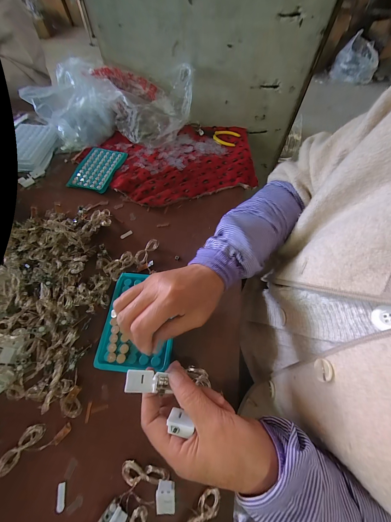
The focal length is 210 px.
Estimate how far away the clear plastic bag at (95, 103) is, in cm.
47.9
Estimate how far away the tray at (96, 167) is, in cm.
47.1
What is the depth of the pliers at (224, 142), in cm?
51.7
